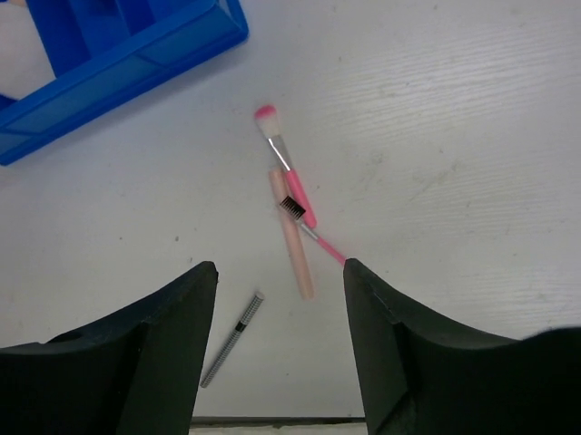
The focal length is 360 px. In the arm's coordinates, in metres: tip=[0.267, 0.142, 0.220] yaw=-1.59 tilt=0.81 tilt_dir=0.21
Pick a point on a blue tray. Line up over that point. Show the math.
Blue tray: pixel (148, 31)
Going straight down, the gripper lands at: (337, 221)
Gap right in the picture ≈ -0.130 m
Gap up in the picture ≈ 0.153 m
Picture right, in the arm's axes = (cos(yaw), sin(yaw)) = (cos(-1.59), sin(-1.59)) = (-0.019, -1.000)
Picture up, in the arm's axes = (-sin(yaw), cos(yaw)) = (1.000, -0.019)
Move = gap right × picture right + gap up × picture up = -0.130 × (-0.019, -1.000) + 0.153 × (1.000, -0.019) = (0.155, 0.127) m
Goal = tip + move = (0.267, 0.142) + (0.155, 0.127) = (0.422, 0.269) m
Length of the move = √(0.155² + 0.127²) = 0.200 m
Already lined up (within 0.02 m)? 0.200 ≥ 0.02, so no
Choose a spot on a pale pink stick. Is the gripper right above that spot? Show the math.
Pale pink stick: pixel (297, 256)
Going straight down, the gripper lands at: (337, 221)
Gap right in the picture ≈ -0.038 m
Gap up in the picture ≈ -0.034 m
Picture right, in the arm's axes = (cos(yaw), sin(yaw)) = (cos(-1.59), sin(-1.59)) = (-0.019, -1.000)
Picture up, in the arm's axes = (-sin(yaw), cos(yaw)) = (1.000, -0.019)
Move = gap right × picture right + gap up × picture up = -0.038 × (-0.019, -1.000) + (-0.034) × (1.000, -0.019) = (-0.033, 0.039) m
Goal = tip + move = (0.267, 0.142) + (-0.033, 0.039) = (0.234, 0.181) m
Length of the move = √((-0.033)² + 0.039²) = 0.051 m
Lined up (within 0.02 m)? 0.051 ≥ 0.02, so no
